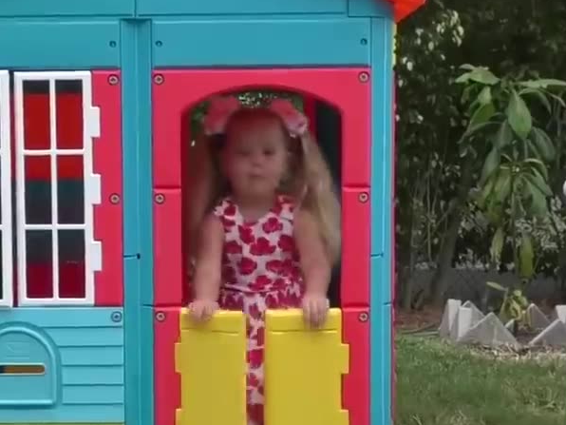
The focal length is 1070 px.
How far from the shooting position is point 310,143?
11.9 ft

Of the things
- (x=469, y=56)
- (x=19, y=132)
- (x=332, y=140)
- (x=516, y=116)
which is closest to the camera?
(x=19, y=132)

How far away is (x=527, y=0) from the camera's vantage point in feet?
27.5

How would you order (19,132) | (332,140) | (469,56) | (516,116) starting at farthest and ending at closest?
(469,56) → (516,116) → (332,140) → (19,132)

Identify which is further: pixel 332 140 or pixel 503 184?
pixel 503 184

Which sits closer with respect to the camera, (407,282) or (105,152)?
(105,152)

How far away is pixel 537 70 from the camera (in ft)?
27.7

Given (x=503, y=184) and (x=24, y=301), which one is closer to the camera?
(x=24, y=301)

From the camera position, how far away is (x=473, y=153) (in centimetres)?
841

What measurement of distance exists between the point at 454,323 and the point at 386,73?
4.34 meters

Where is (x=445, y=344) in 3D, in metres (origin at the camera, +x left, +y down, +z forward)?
(-1.04, 0.85, 6.99)

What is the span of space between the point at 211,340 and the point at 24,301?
58cm

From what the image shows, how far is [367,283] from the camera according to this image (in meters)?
3.27

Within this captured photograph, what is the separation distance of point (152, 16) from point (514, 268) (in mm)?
6100

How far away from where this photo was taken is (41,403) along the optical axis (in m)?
3.19

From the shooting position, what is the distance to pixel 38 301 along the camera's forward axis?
10.5 feet

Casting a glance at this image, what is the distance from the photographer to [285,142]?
11.8 ft

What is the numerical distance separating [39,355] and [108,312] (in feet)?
0.81

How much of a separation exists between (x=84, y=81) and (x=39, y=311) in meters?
0.70

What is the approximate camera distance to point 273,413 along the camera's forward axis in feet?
10.5

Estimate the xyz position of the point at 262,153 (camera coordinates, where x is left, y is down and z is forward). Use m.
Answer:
(0.07, -0.19, 3.54)

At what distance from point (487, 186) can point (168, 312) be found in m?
4.22

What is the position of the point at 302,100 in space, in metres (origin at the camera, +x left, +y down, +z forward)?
(-0.07, -0.43, 4.18)
